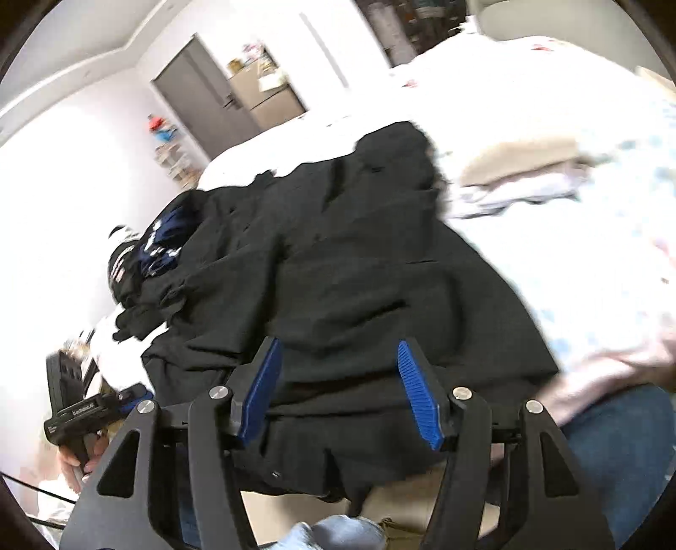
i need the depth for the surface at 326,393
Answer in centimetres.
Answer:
approximately 19.5 cm
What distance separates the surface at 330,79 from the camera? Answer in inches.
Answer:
approximately 68.6 in
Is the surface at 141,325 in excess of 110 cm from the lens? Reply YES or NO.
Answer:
NO
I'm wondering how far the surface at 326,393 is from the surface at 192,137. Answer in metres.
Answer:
approximately 3.756 m
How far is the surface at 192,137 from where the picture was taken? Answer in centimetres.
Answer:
approximately 273.2 cm
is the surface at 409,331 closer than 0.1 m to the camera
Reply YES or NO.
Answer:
NO
